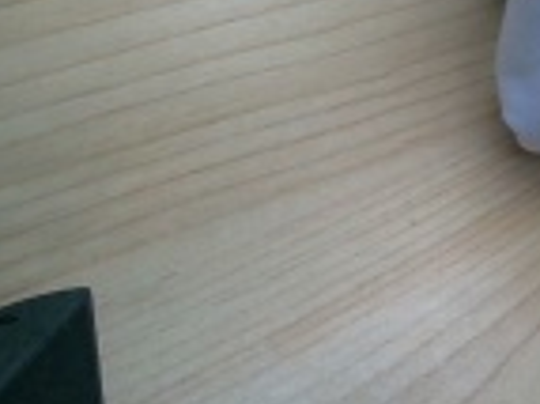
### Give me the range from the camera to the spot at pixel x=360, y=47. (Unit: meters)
0.187

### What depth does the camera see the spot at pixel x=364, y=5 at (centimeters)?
19.5

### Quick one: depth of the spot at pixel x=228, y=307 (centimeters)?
14.5

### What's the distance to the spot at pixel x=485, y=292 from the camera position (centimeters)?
15.4

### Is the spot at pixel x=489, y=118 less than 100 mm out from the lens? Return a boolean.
false

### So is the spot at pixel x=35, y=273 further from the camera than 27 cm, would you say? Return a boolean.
false

